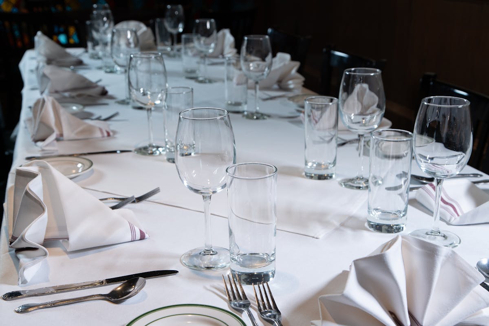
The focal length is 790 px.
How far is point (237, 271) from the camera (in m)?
0.947
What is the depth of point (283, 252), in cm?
102.6
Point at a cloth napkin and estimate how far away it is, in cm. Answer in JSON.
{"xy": [60, 217], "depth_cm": 105.4}
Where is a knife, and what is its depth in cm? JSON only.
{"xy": [78, 154], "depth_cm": 142.4}
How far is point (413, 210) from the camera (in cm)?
115.4
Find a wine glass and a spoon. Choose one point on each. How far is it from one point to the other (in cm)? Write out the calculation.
Wine glass: at (204, 172), depth ≈ 96.6 cm
Spoon: at (110, 296), depth ≈ 92.3 cm
Difference across the image ≈ 18.0 cm
Depth difference = 96.6 − 92.3 = 4.3 cm
Total distance = √(difference across the image² + depth difference²) = √(18.0² + 4.3²) = 18.5 cm
